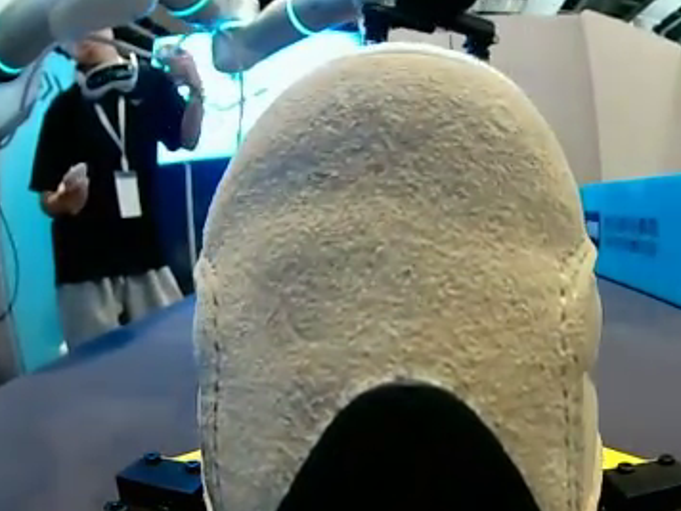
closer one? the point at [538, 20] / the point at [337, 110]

The point at [337, 110].

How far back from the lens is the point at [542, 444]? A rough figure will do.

Approx. 54 millimetres.

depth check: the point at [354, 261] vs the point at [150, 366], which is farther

The point at [150, 366].

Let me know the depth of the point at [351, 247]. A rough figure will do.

Approx. 65 millimetres.

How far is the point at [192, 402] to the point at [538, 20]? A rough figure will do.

Approx. 2101 millimetres.

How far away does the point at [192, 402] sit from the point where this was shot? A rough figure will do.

Approx. 230 millimetres.

